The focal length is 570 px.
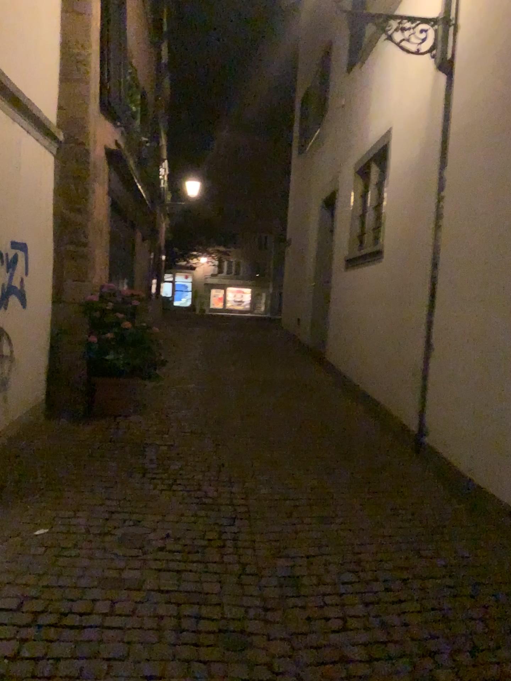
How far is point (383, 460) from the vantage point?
4.78 meters

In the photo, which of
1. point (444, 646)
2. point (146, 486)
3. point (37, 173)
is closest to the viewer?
point (444, 646)

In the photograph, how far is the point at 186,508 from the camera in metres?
3.73

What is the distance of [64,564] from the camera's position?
2.92 meters

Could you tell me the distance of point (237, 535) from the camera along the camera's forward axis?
341 centimetres

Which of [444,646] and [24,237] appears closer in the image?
[444,646]

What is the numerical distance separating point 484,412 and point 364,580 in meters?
1.50

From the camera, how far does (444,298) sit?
4.34 metres

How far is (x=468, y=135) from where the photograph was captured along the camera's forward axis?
4.06 metres

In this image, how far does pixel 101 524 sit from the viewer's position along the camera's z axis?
11.1 feet

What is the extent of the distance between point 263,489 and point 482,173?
9.05 ft

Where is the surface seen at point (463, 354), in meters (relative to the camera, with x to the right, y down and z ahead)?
(1.52, 0.15, 4.14)

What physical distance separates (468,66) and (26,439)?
14.6 feet

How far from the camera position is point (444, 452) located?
439 cm

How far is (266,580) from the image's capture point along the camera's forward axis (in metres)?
2.94

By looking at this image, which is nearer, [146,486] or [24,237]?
[146,486]

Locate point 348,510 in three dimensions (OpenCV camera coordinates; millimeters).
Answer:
(630, 1190, 3795)

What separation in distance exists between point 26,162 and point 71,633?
3.52 metres

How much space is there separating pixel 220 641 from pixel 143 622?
358 mm

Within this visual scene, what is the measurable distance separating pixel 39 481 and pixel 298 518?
70.2 inches

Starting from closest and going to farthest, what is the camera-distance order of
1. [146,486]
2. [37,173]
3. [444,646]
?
[444,646] → [146,486] → [37,173]

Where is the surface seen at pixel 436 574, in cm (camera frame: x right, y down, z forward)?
(97, 128, 301)
